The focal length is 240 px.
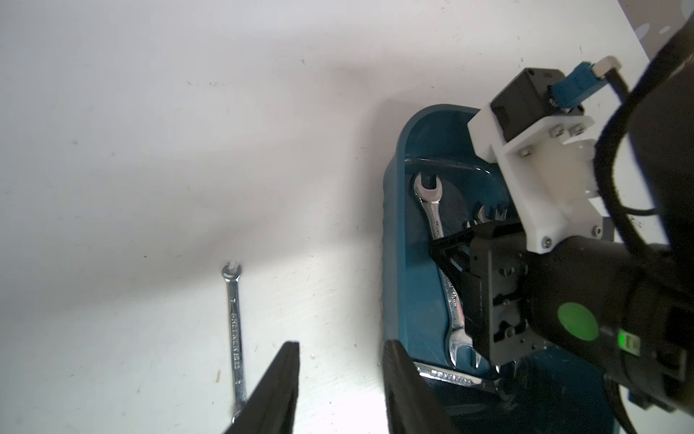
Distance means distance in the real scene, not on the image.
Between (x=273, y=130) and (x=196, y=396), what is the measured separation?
0.208 metres

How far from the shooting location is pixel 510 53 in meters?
0.320

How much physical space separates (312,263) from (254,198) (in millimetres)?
73

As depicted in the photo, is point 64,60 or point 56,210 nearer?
point 56,210

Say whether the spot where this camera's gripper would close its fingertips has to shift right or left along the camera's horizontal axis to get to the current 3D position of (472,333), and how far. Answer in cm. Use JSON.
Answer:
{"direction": "right", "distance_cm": 7.7}

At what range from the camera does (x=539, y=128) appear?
0.128m

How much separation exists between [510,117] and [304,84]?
0.613 ft

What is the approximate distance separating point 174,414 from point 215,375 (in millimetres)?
32

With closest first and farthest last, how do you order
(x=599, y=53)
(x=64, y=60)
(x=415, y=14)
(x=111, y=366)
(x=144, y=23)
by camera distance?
(x=111, y=366)
(x=64, y=60)
(x=144, y=23)
(x=415, y=14)
(x=599, y=53)

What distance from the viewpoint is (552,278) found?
4.89 inches

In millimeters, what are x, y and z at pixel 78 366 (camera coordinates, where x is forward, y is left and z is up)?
(165, 181, -98)

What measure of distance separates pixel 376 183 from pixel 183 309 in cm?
18.9

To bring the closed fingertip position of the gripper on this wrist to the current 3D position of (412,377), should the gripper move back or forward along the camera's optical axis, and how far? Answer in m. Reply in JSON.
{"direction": "back", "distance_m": 0.023}

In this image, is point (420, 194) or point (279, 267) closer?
point (279, 267)

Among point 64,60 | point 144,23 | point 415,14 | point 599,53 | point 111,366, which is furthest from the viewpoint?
point 599,53

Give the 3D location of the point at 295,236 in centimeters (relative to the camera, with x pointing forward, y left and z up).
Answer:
(21.2, 4.2, -1.9)

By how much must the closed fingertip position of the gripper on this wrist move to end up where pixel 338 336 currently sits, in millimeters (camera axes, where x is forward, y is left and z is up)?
(106, 5, -45)

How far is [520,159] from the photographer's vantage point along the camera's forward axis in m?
0.140

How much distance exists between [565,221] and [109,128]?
1.082 feet

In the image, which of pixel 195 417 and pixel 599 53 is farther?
pixel 599 53

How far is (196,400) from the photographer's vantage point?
0.569 feet

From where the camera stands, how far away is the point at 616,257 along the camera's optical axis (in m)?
0.107

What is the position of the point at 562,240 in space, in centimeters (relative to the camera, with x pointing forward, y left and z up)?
(13.0, -11.7, -1.4)

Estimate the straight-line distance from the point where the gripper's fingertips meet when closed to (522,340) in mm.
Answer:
112

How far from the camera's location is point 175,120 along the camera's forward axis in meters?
0.213

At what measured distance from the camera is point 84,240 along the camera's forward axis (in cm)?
18.1

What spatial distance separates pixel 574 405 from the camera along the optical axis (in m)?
0.183
